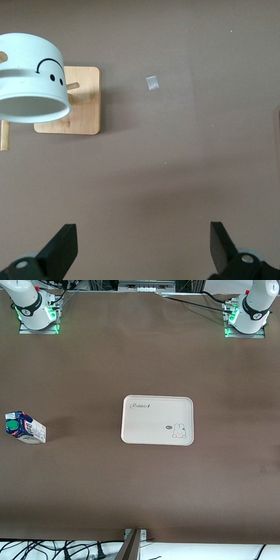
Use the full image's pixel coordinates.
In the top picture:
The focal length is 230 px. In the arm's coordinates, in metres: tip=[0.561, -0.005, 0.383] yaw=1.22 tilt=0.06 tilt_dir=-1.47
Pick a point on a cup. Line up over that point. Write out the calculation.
Cup: pixel (26, 81)
Going straight down, the gripper lands at: (163, 150)
Error right in the picture ~ -0.144 m
Error up in the picture ~ 0.124 m
Picture right, in the arm's axes = (cos(yaw), sin(yaw)) = (cos(1.22), sin(1.22)) = (0.344, 0.939)
Picture up, in the arm's axes = (-sin(yaw), cos(yaw)) = (-0.939, 0.344)
Move = error right * picture right + error up * picture up = -0.144 * (0.344, 0.939) + 0.124 * (-0.939, 0.344) = (-0.166, -0.093) m
New position = tip + move = (0.561, -0.005) + (-0.166, -0.093) = (0.395, -0.098) m
Length of the move = sqrt((-0.166)**2 + (-0.093)**2) = 0.190 m
Lined up to begin with (within 0.02 m)? 0.190 >= 0.02, so no
